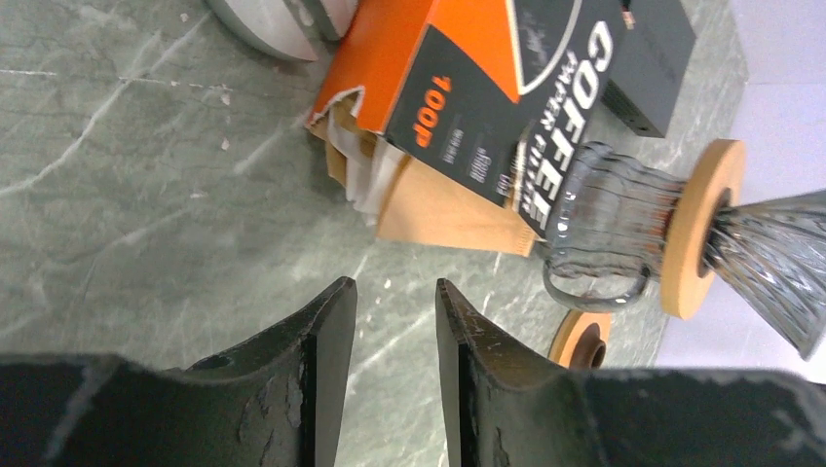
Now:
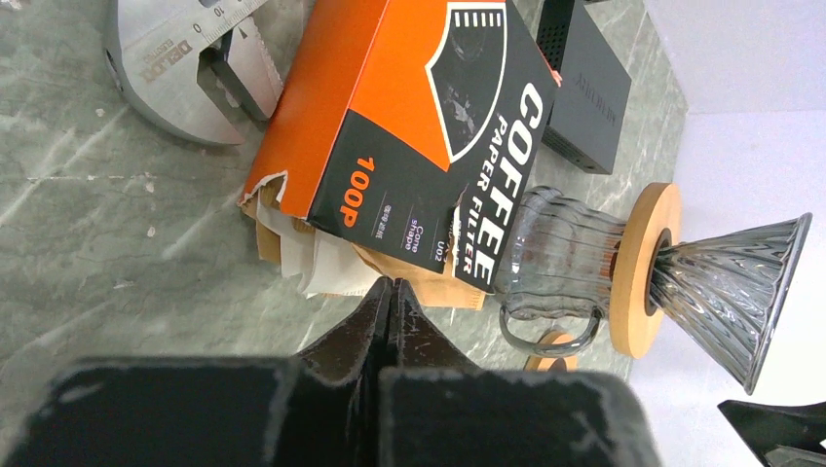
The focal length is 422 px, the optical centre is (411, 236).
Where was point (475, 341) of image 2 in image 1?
[516, 294]
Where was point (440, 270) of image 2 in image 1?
[502, 204]
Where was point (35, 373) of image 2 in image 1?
[121, 269]
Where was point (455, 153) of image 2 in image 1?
[525, 84]
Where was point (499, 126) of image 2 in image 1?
[566, 64]
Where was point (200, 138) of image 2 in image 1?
[277, 51]
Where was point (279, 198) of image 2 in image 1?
[354, 113]
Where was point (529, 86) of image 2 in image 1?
[600, 24]
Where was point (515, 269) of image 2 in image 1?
[562, 224]
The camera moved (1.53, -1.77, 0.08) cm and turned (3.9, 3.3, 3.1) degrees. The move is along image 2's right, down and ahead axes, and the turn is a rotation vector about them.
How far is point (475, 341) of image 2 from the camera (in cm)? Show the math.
Match in image 1: (516, 294)
Lens distortion: small
With the camera's turn undone = (516, 294) rotated by (-3.9, -3.3, -3.1) degrees = (495, 318)
Parallax in y = 318 - 341 = -23 px
Pixels from centre = 318 - 236 = 82 px
Depth = (focal length · move down - pixels from centre · move ahead) / parallax = (422 · (-1.77) - 82 · 0.08) / (-23) = (-746.94 - 6.56) / (-23) = -753.5 / (-23) = 32.8 cm
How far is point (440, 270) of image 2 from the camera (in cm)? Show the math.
Match in image 1: (502, 204)
Lens distortion: small
With the camera's turn undone = (502, 204) rotated by (-3.9, -3.3, -3.1) degrees = (476, 229)
Parallax in y = 229 - 270 = -41 px
Pixels from centre = 229 - 236 = -7 px
Depth = (focal length · move down - pixels from centre · move ahead) / parallax = (422 · (-1.77) - (-7) · 0.08) / (-41) = (-746.94 - (-0.56)) / (-41) = -746.38 / (-41) = 18.2 cm
